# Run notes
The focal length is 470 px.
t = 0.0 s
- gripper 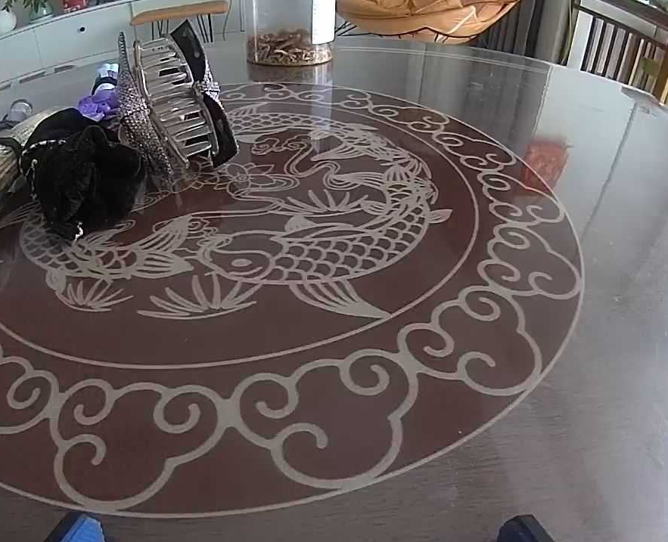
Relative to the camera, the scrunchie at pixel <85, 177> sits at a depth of 7.1 inches.
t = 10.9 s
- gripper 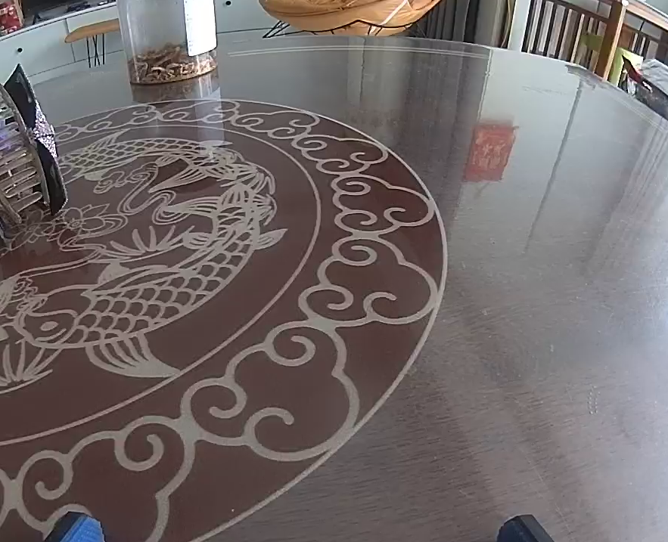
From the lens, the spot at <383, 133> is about 11.5 inches away.
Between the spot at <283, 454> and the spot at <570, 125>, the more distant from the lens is the spot at <570, 125>.
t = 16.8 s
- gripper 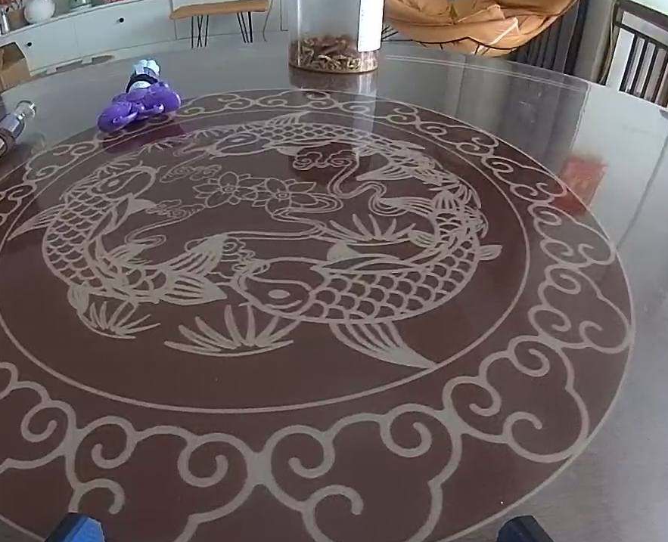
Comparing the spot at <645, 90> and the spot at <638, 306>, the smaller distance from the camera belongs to the spot at <638, 306>.
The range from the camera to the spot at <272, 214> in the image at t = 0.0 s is 8.3 inches.
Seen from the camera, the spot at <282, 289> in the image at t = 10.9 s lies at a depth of 6.8 inches.
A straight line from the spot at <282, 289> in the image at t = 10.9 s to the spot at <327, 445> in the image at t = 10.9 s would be 2.6 inches long.
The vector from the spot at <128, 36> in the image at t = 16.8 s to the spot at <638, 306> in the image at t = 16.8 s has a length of 117.6 inches.
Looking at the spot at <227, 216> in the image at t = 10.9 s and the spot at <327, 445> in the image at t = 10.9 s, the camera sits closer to the spot at <327, 445> in the image at t = 10.9 s.
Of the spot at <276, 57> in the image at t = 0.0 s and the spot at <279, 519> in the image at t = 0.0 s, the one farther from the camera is the spot at <276, 57> in the image at t = 0.0 s.
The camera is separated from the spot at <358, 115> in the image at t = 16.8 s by 12.4 inches.
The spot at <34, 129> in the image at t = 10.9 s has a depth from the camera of 7.9 inches.
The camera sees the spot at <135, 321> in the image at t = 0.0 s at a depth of 6.2 inches.
